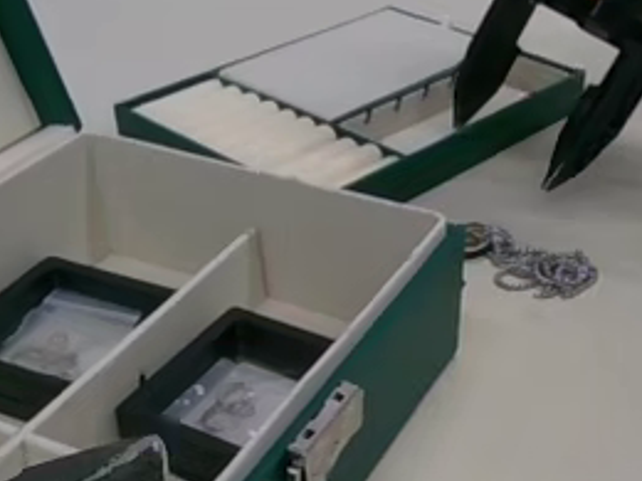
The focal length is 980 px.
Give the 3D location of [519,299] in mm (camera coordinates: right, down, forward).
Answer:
(84, 25, 405)

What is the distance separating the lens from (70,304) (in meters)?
0.390

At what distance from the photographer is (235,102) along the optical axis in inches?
21.05

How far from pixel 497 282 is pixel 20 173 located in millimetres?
196

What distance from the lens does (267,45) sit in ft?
2.142

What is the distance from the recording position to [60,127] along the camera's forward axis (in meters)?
0.417

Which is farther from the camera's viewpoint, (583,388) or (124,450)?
(583,388)

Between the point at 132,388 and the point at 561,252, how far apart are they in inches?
7.96

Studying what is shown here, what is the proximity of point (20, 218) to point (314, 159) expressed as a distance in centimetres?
14.7

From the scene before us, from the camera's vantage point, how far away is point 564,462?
12.71 inches

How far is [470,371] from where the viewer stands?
36.7 cm

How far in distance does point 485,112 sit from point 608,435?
0.816ft

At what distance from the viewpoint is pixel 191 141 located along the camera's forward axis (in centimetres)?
49.4

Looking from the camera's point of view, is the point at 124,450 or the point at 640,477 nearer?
the point at 124,450

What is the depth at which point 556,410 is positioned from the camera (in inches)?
13.58

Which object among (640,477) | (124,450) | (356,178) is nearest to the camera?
(124,450)

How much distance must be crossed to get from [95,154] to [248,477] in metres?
0.205

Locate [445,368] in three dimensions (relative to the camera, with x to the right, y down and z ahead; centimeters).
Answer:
(4.8, 5.0, 37.0)

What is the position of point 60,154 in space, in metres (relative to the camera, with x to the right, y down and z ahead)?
(-0.102, -0.033, 0.401)

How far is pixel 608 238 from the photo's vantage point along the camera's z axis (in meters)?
0.441

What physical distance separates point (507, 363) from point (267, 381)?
3.65 inches

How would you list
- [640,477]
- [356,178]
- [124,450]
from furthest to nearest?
1. [356,178]
2. [640,477]
3. [124,450]

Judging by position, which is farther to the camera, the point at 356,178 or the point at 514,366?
the point at 356,178
